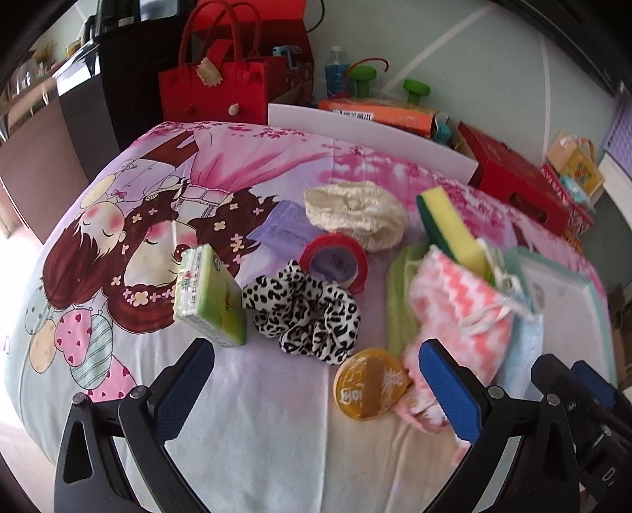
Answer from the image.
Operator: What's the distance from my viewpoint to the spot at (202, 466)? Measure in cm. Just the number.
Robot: 11.4
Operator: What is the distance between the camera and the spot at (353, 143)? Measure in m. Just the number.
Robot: 0.390
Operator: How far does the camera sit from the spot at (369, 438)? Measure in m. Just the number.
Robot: 0.141
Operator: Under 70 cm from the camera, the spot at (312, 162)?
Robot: yes
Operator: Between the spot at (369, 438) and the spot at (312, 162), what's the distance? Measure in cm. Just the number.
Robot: 32.3
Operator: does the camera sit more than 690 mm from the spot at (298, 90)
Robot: no
